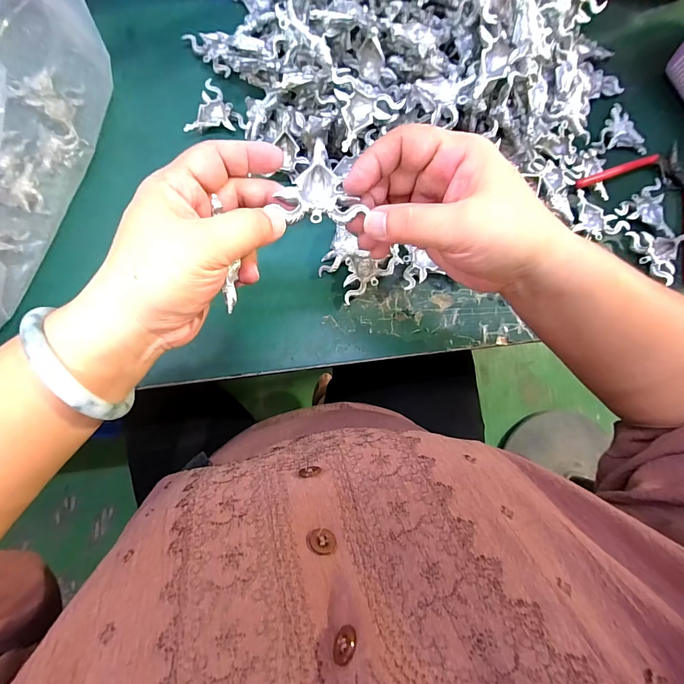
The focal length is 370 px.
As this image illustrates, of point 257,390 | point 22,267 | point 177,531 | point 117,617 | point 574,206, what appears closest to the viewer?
point 117,617

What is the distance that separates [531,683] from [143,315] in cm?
20.9

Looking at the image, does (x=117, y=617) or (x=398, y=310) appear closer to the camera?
(x=117, y=617)

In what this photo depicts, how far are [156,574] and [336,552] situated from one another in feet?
0.267

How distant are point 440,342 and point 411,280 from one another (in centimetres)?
6.4

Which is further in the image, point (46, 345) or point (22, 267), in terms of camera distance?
point (22, 267)

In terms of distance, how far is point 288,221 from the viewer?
0.211m

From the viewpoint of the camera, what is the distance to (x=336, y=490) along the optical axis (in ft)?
0.647

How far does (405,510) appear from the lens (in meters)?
0.185

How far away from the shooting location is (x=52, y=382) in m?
0.163

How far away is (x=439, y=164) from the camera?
20.0cm

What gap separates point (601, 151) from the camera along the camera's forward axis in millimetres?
392

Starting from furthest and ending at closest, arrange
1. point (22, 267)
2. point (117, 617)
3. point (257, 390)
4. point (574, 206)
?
point (257, 390), point (574, 206), point (22, 267), point (117, 617)

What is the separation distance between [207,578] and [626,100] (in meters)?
0.560

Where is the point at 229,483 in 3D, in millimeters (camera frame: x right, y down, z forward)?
(-63, 79, 203)

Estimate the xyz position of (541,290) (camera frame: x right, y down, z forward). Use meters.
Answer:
(0.113, -0.029, 0.218)

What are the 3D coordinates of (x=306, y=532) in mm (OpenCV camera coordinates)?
(-18, 93, 180)

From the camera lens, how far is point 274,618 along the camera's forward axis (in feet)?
0.479

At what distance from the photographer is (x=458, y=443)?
0.233 m

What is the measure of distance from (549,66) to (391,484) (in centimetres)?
38.3

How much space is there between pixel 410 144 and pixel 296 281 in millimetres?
179

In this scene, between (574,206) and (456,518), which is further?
(574,206)

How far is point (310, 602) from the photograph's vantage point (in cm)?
15.4
